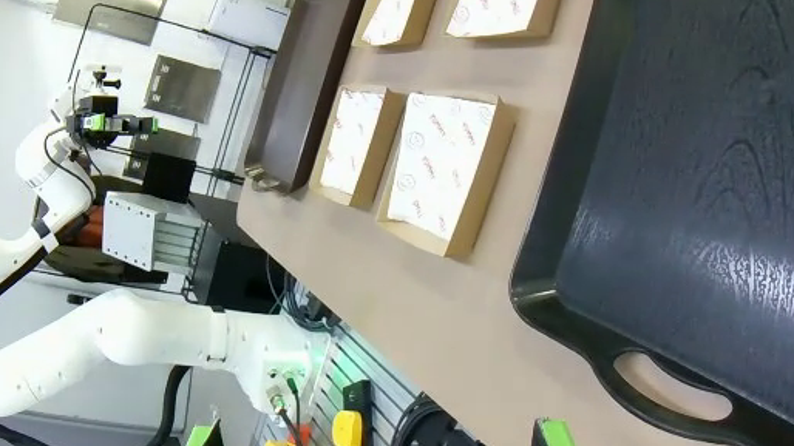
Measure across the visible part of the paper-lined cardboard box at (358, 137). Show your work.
Real span ≈ 14.9 cm
Endpoints: (338, 203), (375, 87)
Span in pixels = √((375 − 338)² + (203 − 87)²) = 122 px
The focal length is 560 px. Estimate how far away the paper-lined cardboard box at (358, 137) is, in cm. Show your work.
Distance = focal length × real span ÷ span in pixels = 560 × 14.9 ÷ 122 = 68.4 cm
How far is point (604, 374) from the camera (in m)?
0.31
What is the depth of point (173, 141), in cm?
394.4
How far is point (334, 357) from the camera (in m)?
0.95
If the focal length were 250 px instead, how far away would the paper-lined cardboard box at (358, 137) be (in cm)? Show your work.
Distance = focal length × real span ÷ span in pixels = 250 × 14.9 ÷ 122 = 30.5 cm
